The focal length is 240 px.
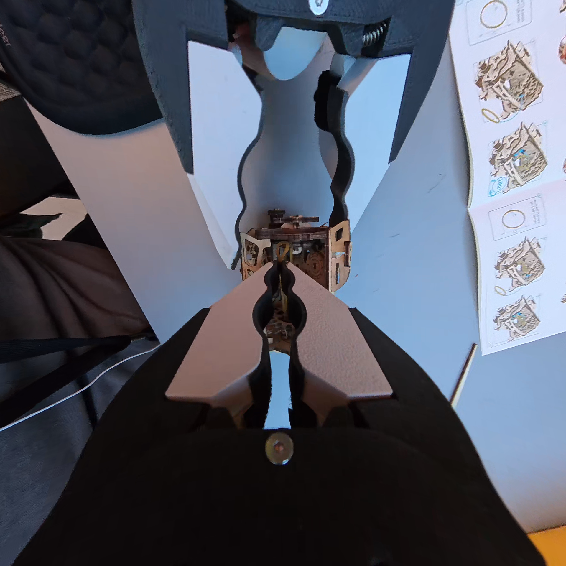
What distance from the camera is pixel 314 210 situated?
0.20 m

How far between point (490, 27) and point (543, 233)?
6.40 inches

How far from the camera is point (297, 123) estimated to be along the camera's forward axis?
18.0 cm

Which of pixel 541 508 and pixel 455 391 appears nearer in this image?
pixel 455 391

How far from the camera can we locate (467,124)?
0.589 feet

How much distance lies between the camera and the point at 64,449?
0.626ft

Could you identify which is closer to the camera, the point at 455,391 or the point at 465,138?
the point at 465,138

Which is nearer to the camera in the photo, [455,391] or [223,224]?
[223,224]

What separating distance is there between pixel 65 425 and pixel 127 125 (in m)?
0.24

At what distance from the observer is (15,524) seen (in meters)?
0.16

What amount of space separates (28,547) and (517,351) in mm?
353

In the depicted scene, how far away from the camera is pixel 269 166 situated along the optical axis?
0.19 meters

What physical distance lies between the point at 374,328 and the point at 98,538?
8.3 cm

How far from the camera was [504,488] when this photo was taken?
0.30 meters

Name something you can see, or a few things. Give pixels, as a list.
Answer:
- thin yellowish rubber band (282, 249)

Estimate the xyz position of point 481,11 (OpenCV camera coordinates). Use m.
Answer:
(0.137, -0.187, 0.164)

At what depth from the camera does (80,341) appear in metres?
0.20

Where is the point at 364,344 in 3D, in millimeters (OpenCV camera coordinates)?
(27, 20, 79)
